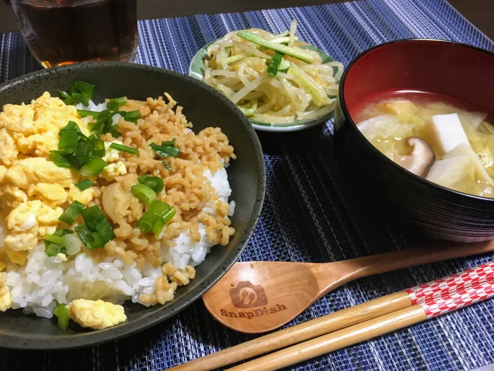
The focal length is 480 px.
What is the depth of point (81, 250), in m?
0.218
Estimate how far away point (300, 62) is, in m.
0.341
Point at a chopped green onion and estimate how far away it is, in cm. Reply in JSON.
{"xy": [165, 150], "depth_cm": 24.8}
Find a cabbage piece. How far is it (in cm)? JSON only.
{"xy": [385, 128], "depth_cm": 28.1}
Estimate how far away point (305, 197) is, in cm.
29.5
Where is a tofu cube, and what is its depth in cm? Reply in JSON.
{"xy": [447, 132], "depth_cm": 27.3}
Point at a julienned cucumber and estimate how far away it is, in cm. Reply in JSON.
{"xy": [276, 46], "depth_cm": 33.6}
